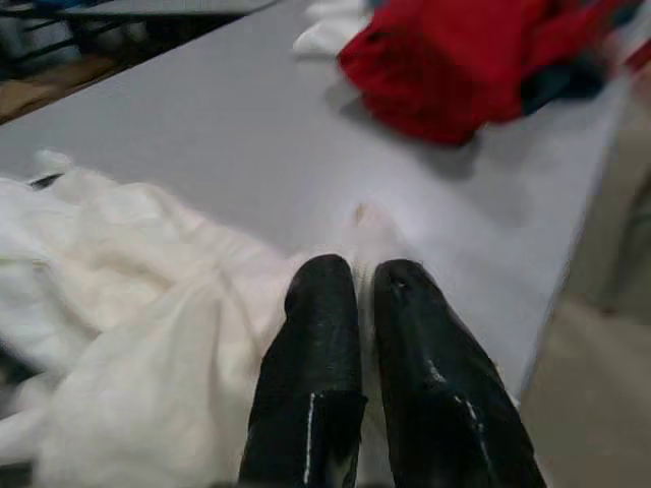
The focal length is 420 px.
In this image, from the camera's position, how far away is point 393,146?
378 millimetres

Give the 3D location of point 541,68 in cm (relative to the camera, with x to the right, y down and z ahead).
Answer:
(19.3, -15.9, 36.4)

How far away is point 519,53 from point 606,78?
0.109m

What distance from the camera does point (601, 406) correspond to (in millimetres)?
857

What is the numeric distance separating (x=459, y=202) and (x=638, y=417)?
85.2 cm

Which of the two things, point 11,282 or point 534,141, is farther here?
point 534,141

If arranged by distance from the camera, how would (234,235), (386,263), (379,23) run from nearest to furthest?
(386,263), (234,235), (379,23)

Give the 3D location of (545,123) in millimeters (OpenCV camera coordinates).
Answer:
(198, -111, 369)

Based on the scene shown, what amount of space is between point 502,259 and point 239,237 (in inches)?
6.90

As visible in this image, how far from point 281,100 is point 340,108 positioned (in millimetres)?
80

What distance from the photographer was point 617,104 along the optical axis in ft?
1.222

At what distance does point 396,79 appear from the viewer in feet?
1.256

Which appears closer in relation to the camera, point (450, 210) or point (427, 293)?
point (427, 293)

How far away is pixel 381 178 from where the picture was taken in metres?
0.347

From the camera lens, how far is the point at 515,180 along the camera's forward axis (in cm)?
32.0

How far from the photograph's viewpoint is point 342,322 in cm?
6.7

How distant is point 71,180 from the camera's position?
13.47 inches

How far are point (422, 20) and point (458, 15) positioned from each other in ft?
0.094

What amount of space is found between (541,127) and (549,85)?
0.135 ft

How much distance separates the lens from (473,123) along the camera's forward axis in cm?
31.5

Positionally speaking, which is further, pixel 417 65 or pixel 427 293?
pixel 417 65

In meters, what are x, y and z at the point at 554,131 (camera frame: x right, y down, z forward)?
(0.201, -0.101, 0.358)

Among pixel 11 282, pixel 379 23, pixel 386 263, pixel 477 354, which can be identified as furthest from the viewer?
pixel 379 23
